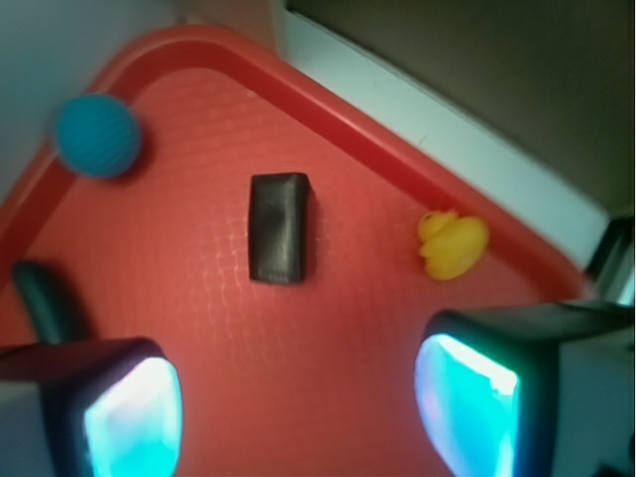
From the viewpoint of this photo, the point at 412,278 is 0.17 m away.
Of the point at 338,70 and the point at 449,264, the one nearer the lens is the point at 449,264.
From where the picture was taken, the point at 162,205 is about 0.17 m away.
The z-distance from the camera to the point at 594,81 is 0.12 m.
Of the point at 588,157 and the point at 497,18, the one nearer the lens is the point at 497,18.
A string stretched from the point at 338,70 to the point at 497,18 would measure 0.08 m.
